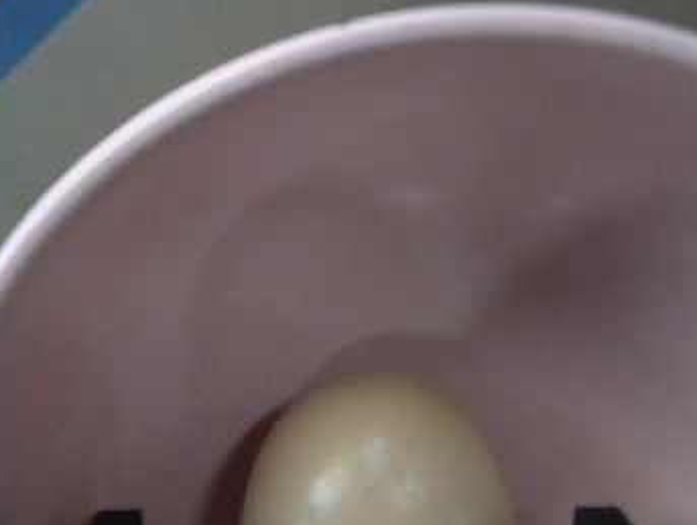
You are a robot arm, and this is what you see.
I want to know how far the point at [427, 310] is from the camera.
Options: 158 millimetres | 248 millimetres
158 millimetres

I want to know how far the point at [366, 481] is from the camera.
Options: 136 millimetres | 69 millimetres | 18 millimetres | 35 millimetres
136 millimetres

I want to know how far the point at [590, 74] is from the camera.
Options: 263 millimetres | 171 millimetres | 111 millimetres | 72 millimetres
111 millimetres

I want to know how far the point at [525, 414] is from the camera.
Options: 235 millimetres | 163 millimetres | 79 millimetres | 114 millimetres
163 millimetres

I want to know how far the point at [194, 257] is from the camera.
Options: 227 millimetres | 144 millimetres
144 millimetres

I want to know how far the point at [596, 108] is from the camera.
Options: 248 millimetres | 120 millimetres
120 millimetres

